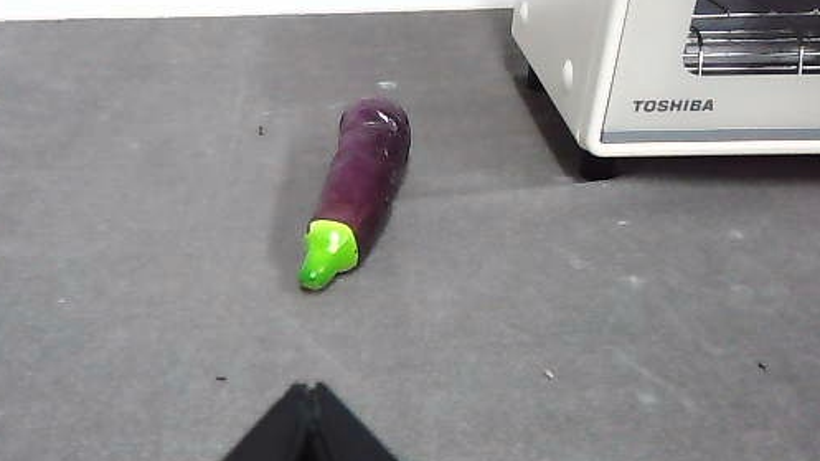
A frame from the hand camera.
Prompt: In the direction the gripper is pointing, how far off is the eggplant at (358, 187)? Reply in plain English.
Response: The along-axis distance from the fingertips to the eggplant at (358, 187) works out to 0.265 m.

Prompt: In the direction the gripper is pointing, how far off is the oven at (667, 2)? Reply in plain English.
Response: The along-axis distance from the fingertips to the oven at (667, 2) works out to 0.278 m.

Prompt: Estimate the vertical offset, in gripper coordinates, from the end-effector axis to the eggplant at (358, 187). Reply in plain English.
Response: In the tool frame, the vertical correction needed to align with the eggplant at (358, 187) is 0.029 m down.

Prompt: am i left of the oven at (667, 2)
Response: Yes

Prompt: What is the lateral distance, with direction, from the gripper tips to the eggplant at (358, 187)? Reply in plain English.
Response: The lateral offset of the eggplant at (358, 187) from the gripper fingertips is 0.025 m to the right.

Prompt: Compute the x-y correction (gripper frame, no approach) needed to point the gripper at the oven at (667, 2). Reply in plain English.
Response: The in-plane displacement from the gripper axis to the oven at (667, 2) amounts to 0.172 m to the right and 0.059 m up.

